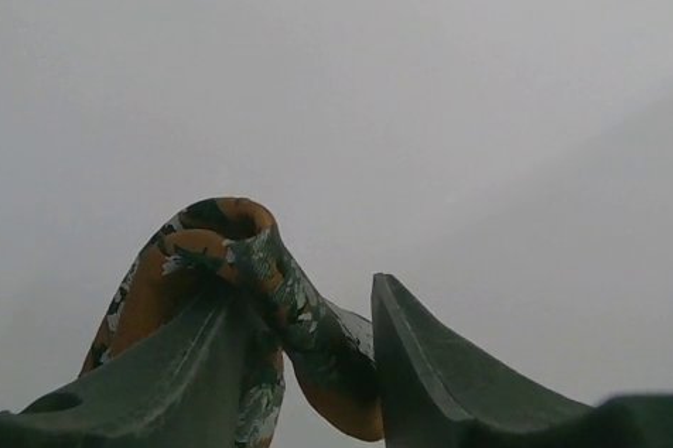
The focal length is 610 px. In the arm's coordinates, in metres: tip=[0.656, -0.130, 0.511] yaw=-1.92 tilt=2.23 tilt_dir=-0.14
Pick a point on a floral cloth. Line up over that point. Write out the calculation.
Floral cloth: at (245, 262)
Going straight down, the gripper lands at: (286, 373)
Offset right in the picture ≈ -0.017 m
Offset up in the picture ≈ -0.019 m (as if seen from straight overhead; perspective puts the point's pixel above the landing spot)
Picture right, in the arm's axes = (cos(yaw), sin(yaw)) = (cos(-1.92), sin(-1.92)) = (-0.342, -0.940)
Picture up, in the arm's axes = (-sin(yaw), cos(yaw)) = (0.940, -0.342)
Move = offset right × picture right + offset up × picture up = -0.017 × (-0.342, -0.940) + (-0.019) × (0.940, -0.342) = (-0.012, 0.022) m
Goal = tip + move = (0.656, -0.130) + (-0.012, 0.022) = (0.644, -0.108) m
Length of the move = √((-0.012)² + 0.022²) = 0.025 m
Lined up before the move (within 0.02 m)? 0.025 ≥ 0.02, so no
